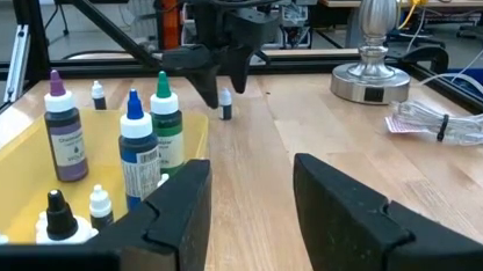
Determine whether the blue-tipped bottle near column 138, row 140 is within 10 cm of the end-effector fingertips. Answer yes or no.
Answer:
No.
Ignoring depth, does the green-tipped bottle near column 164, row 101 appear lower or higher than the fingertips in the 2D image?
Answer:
Higher.
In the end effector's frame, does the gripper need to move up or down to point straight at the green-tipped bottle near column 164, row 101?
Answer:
Down.
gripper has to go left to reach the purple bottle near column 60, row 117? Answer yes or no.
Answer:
Yes.
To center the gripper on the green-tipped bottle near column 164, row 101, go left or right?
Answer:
Left.
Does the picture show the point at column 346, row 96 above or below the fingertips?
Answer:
Above.
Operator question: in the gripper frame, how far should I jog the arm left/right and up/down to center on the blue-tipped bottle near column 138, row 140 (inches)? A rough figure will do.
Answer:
3 in left, then 3 in down.
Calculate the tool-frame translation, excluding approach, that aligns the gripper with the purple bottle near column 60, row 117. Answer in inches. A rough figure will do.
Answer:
7 in left, then 4 in down.
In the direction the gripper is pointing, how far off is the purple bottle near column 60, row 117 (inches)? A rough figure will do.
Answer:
10 in.
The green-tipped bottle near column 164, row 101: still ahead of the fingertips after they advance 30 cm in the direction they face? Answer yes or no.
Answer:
No.
